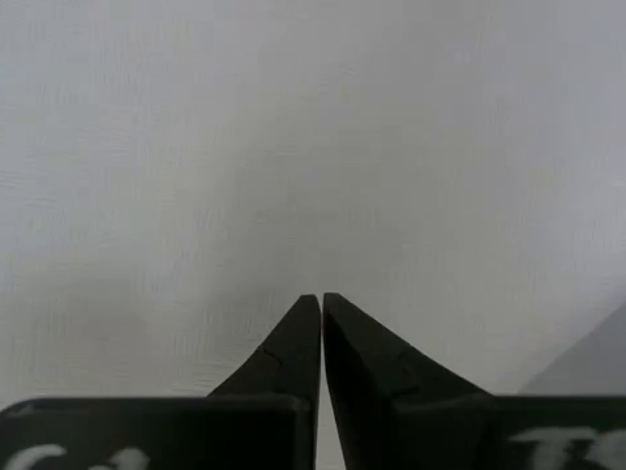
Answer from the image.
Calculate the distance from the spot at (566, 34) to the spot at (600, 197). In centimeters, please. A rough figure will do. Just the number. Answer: 5
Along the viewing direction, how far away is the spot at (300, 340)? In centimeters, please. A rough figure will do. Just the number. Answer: 8
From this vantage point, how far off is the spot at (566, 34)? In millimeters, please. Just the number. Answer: 130
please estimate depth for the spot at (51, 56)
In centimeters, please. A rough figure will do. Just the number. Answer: 10
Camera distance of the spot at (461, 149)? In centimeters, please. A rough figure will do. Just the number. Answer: 12
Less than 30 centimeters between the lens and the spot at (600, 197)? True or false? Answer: true
